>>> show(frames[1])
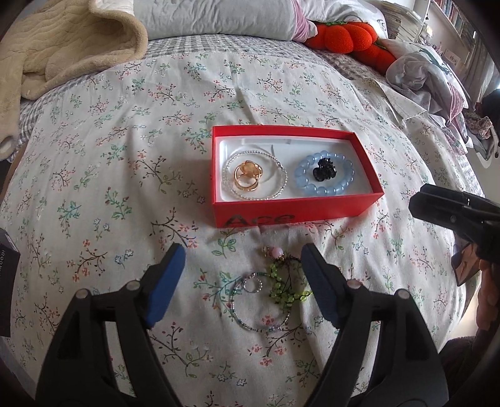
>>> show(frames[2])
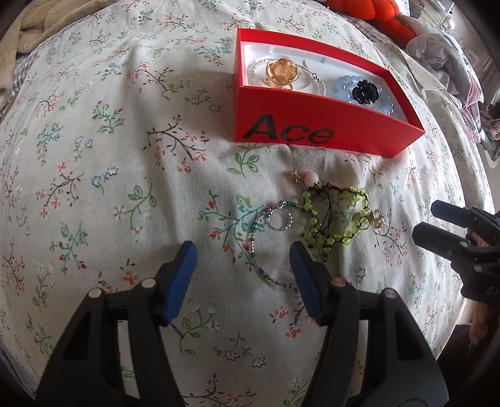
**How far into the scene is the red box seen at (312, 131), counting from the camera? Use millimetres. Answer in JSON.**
{"result_mm": 133}

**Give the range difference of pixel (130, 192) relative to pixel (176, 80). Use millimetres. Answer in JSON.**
{"result_mm": -38}

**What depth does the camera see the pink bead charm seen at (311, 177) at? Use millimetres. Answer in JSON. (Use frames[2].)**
{"result_mm": 142}

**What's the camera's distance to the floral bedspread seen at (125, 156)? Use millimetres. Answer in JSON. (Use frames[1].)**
{"result_mm": 227}

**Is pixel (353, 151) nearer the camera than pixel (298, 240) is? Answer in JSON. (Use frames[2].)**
{"result": false}

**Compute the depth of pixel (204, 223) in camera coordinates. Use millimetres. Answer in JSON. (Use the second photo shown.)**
{"result_mm": 122}

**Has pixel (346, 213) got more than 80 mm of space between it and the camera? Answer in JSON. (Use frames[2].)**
{"result": true}

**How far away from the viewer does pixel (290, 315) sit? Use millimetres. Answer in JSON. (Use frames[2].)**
{"result_mm": 110}

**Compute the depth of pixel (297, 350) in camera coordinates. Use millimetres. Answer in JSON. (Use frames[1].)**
{"result_mm": 138}

